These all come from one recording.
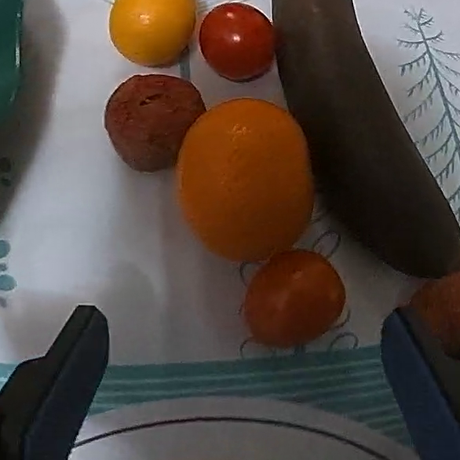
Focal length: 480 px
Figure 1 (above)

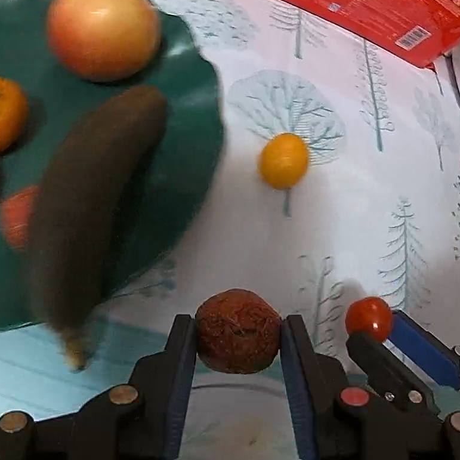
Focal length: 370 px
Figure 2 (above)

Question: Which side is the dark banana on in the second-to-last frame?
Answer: right

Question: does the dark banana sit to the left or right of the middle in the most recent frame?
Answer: left

